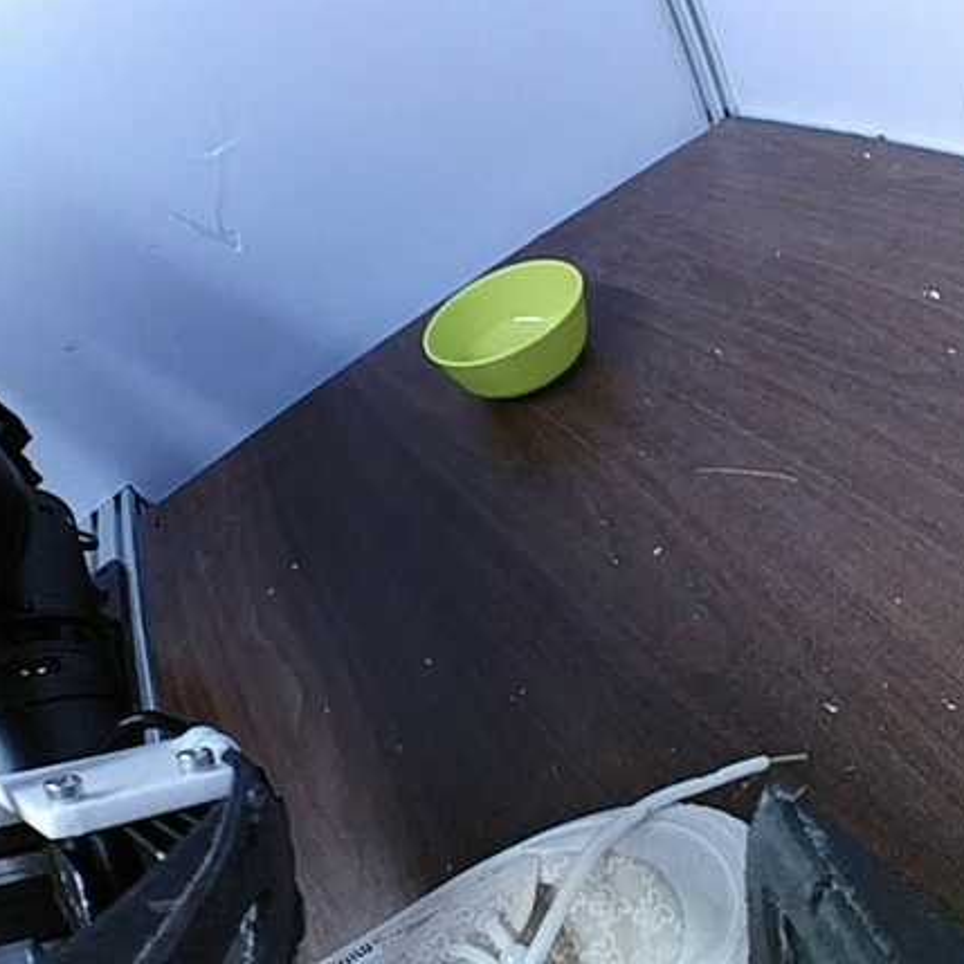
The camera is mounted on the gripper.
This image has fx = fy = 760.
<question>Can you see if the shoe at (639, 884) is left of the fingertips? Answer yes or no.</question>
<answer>no</answer>
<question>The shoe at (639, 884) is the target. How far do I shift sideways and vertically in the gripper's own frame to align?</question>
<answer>Move the gripper 0.040 meters to the right and 0.125 meters down.</answer>
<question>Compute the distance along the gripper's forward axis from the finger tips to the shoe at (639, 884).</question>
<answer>About 0.066 meters along the axis.</answer>
